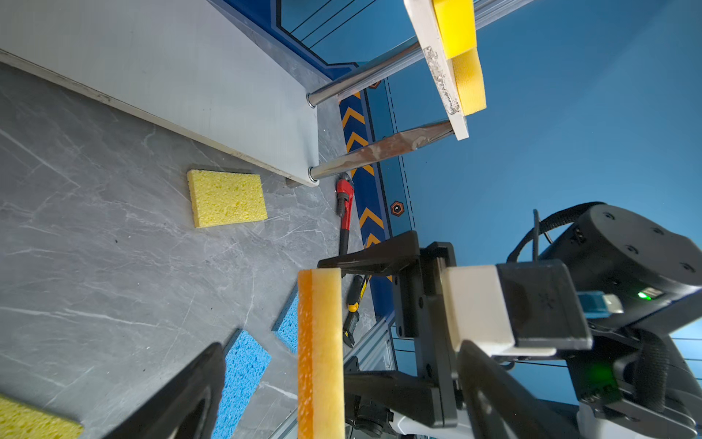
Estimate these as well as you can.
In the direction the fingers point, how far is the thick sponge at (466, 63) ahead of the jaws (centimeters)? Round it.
27cm

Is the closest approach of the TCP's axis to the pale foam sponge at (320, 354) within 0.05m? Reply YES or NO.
YES

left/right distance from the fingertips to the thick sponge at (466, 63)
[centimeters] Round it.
14cm to the right

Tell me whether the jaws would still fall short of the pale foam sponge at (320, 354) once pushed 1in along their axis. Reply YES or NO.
NO

